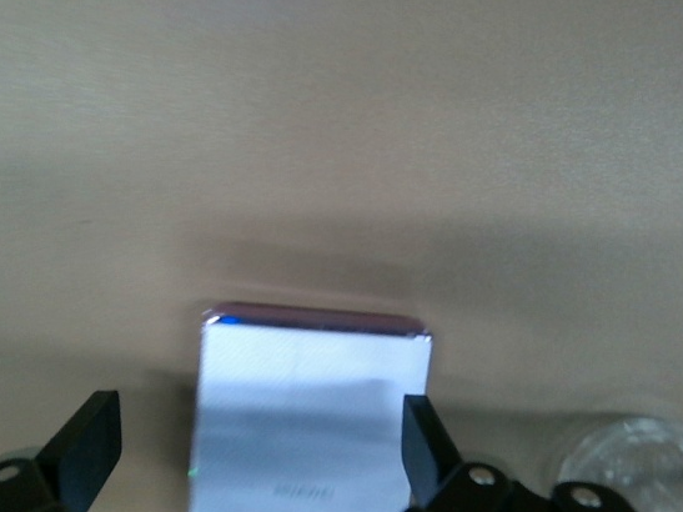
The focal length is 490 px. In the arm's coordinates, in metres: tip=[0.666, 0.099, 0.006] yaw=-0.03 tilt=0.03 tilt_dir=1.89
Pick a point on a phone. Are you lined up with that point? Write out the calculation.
Phone: pixel (301, 387)
Where the gripper would land: (266, 406)
Offset right in the image ≈ 0.013 m
Offset up in the image ≈ 0.008 m
Image right, in the arm's axes = (cos(yaw), sin(yaw)) = (cos(-0.03), sin(-0.03)) = (1.000, -0.030)
Image up, in the arm's axes = (-sin(yaw), cos(yaw)) = (0.030, 1.000)
Move = offset right * image right + offset up * image up = 0.013 * (1.000, -0.030) + 0.008 * (0.030, 1.000) = (0.013, 0.008) m
New position = tip + move = (0.666, 0.099) + (0.013, 0.008) = (0.679, 0.107) m
Length of the move = sqrt(0.013^2 + 0.008^2) = 0.015 m
Lined up (within 0.02 m)? 0.015 < 0.02, so yes
